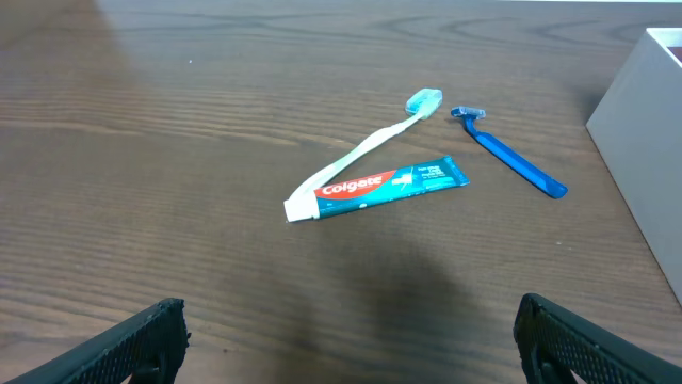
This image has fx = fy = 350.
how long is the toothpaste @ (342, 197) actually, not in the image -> The span of the toothpaste @ (342, 197) along its longest direction is 5.7 inches.
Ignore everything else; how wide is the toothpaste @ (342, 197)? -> To grasp the toothpaste @ (342, 197), the gripper must open about 0.9 inches.
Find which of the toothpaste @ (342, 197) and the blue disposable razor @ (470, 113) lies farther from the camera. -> Comparing the blue disposable razor @ (470, 113) and the toothpaste @ (342, 197), the more distant object is the blue disposable razor.
